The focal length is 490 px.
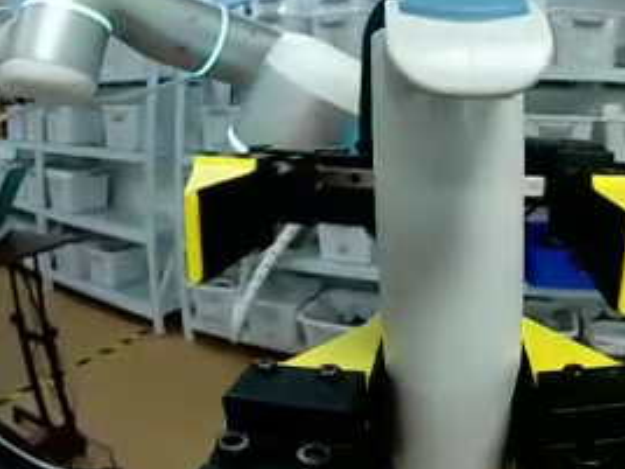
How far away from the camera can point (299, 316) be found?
2.10m

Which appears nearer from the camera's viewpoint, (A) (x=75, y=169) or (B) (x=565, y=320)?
(B) (x=565, y=320)

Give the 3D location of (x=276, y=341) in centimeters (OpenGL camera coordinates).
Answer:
(-18.5, -49.8, -227.2)

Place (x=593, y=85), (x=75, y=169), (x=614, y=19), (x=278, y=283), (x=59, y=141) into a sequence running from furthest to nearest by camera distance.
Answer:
(x=75, y=169) > (x=59, y=141) > (x=278, y=283) > (x=593, y=85) > (x=614, y=19)

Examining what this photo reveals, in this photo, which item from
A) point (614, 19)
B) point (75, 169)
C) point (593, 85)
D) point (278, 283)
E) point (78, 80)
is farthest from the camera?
point (75, 169)

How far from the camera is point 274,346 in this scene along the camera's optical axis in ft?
7.50

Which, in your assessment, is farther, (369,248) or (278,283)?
(278,283)

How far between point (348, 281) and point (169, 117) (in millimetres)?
1316

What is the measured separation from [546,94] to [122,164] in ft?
8.86

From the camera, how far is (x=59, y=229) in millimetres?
3207

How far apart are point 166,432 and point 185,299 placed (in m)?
0.89

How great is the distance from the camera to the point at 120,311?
2.89m

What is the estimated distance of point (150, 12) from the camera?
538 mm

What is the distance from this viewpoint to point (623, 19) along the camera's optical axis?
56.94 inches

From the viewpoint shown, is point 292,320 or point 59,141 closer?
point 292,320

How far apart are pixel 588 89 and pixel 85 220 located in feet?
9.41

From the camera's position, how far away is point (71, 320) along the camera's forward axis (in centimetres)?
267.8

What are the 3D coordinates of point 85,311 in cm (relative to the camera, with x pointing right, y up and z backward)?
(-145.1, -52.3, -284.7)

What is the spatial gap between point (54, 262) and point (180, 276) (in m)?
1.37

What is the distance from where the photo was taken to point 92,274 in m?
2.96

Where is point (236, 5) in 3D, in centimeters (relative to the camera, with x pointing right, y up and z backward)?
(-50.9, 130.2, -267.9)

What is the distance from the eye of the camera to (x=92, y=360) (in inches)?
88.45

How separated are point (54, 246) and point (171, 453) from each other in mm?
793
